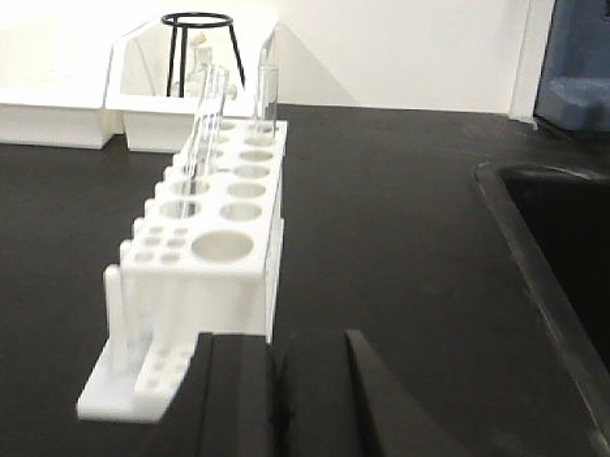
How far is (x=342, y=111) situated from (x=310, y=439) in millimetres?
782

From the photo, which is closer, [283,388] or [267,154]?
[283,388]

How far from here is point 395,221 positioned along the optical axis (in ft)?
1.861

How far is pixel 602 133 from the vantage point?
0.756 meters

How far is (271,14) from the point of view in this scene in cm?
82.5

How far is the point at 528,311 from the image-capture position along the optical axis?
0.451 meters

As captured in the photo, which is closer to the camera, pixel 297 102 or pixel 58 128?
pixel 58 128

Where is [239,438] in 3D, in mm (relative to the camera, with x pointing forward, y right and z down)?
(86, -9, 28)

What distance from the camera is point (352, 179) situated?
2.133ft

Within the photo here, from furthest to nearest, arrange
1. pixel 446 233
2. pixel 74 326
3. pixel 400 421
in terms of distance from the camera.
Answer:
pixel 446 233 → pixel 74 326 → pixel 400 421

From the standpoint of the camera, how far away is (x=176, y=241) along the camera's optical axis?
0.326 metres

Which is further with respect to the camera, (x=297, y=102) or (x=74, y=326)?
(x=297, y=102)

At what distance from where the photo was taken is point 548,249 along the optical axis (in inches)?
27.98

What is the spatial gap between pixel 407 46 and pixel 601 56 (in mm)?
230

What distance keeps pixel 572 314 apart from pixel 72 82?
688mm

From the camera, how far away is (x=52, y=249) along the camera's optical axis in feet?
1.629

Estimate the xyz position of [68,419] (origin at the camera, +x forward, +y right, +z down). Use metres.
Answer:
(0.339, -0.124, 0.101)

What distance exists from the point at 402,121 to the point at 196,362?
74.0cm

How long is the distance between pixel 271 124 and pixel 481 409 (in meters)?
0.238

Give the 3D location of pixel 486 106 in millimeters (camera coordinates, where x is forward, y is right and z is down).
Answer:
(859, 239, -162)

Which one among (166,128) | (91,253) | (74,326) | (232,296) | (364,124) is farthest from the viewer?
(364,124)

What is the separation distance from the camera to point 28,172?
2.066ft

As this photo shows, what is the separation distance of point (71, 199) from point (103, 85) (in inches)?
5.65
